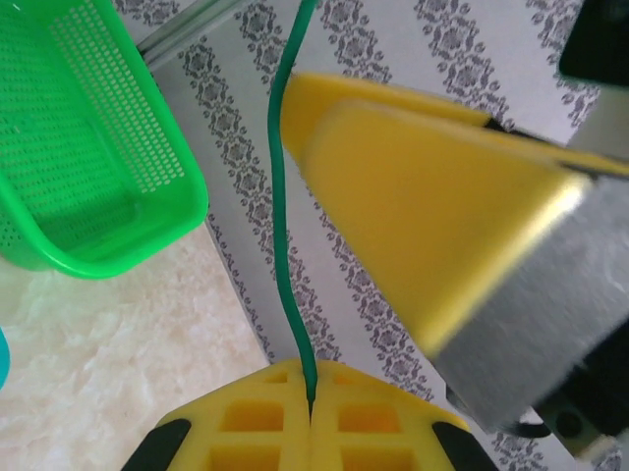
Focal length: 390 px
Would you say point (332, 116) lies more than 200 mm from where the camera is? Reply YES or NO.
NO
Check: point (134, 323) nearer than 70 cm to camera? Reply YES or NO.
YES
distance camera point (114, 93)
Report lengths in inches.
20 in
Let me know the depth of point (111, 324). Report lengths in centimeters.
44 cm
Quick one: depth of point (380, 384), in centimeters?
8 cm
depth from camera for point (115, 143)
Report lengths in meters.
0.52 m
